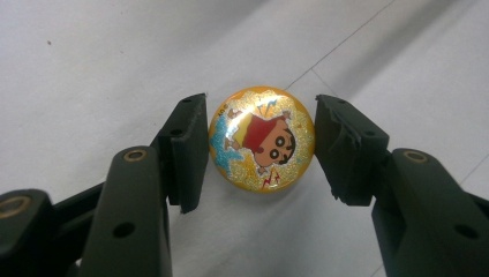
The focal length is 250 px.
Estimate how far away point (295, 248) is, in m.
0.116
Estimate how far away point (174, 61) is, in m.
0.129
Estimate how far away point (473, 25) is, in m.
0.138
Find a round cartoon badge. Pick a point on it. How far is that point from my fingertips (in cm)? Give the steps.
Where the fingertips would meet: at (255, 127), depth ≈ 10.8 cm
Round cartoon badge: at (262, 126), depth ≈ 9.4 cm
Ahead = object depth - fingertip depth = 9.4 - 10.8 = -1.4 cm
Right of the fingertips ≈ 0.2 cm
Down from the fingertips ≈ 0.0 cm
Straight-line distance = sqrt(ahead^2 + right^2 + down^2) = sqrt((-1.4)^2 + 0.2^2 + 0.0^2) = 1.4 cm
